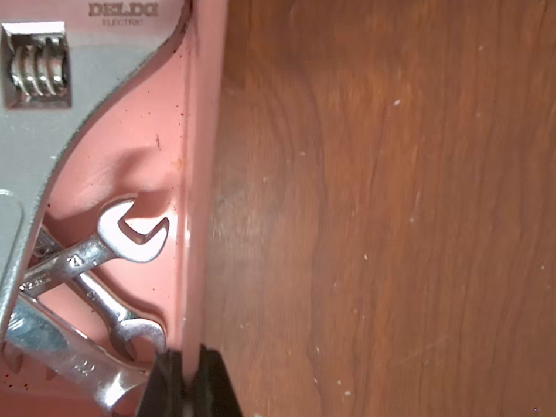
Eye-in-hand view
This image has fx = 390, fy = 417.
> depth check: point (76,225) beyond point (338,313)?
no
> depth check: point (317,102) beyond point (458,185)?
no
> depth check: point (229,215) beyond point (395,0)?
yes
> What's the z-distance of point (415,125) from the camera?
The camera is 6.3 inches from point (415,125).
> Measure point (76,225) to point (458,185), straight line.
It's about 6.1 inches.
